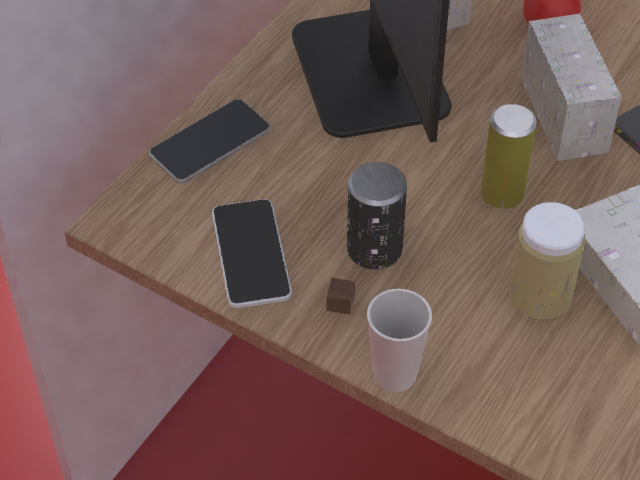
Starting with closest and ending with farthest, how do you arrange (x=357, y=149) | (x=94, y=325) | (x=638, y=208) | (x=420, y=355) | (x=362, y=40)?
(x=420, y=355), (x=638, y=208), (x=357, y=149), (x=362, y=40), (x=94, y=325)

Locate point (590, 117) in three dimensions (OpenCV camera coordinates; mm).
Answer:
(328, -148, 1694)

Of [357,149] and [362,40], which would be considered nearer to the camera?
[357,149]

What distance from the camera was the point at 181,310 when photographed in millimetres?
2308

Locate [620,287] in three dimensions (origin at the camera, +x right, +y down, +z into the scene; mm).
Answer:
(335, 53, 1558)

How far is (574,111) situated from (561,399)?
366 mm

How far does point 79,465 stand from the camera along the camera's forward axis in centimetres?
222.3

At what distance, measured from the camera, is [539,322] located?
1.588 meters

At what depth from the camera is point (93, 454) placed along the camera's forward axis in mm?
2250

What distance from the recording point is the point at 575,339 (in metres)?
1.573

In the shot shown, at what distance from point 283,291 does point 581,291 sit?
0.344 m

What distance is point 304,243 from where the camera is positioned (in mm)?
1662

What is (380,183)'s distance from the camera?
1559mm

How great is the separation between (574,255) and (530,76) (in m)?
0.366

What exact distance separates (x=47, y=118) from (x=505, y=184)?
1.855 feet

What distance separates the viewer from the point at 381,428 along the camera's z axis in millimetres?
2421

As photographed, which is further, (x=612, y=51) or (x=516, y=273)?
(x=612, y=51)

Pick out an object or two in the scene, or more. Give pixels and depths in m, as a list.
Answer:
- phone (251,253): 1.642 m
- can (376,215): 1.556 m
